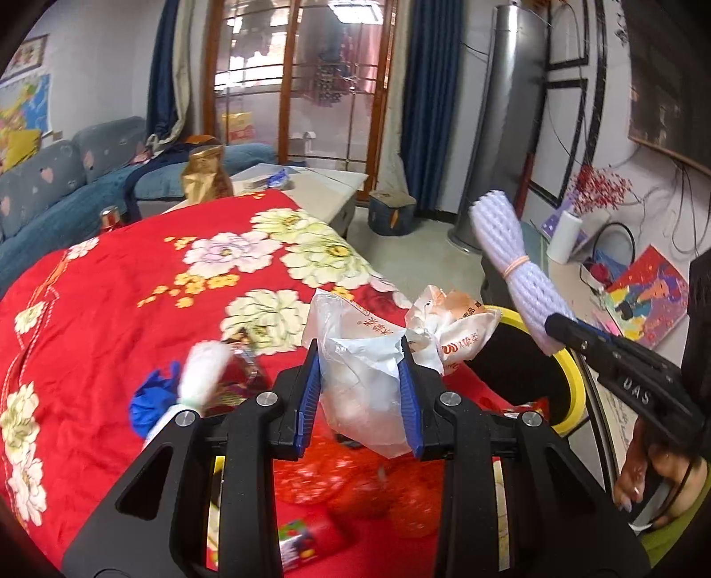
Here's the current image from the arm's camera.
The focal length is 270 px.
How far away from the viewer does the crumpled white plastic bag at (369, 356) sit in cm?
10.2 centimetres.
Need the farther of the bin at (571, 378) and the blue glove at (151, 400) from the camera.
The bin.
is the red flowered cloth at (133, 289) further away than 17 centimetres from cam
Yes.
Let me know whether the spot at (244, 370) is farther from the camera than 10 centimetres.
Yes.
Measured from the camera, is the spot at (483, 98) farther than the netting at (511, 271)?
Yes.
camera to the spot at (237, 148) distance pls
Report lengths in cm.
173.1 centimetres.
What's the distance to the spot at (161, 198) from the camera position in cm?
136.0 centimetres.
